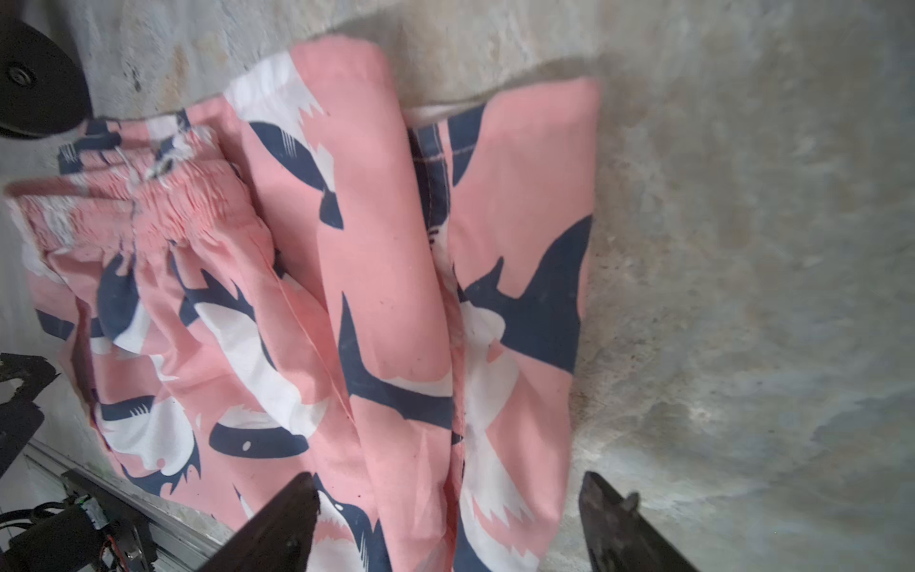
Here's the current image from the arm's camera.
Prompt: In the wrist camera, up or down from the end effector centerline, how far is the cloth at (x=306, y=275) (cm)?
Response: 3.3 cm up.

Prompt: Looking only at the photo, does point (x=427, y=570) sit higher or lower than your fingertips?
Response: Lower.

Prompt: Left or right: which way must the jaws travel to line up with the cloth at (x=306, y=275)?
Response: Left.

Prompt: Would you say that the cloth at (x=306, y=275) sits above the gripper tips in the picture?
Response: Yes.

